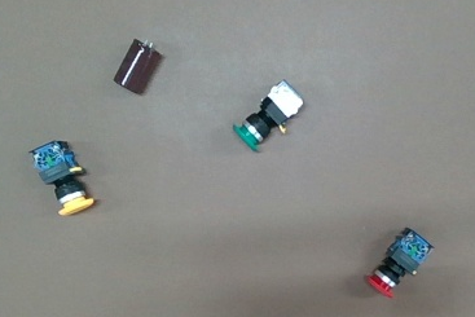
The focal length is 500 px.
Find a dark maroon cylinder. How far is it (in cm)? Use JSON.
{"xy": [141, 61], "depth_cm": 53.0}
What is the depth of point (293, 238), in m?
0.59
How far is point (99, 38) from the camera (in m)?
0.55
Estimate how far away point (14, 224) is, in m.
0.58
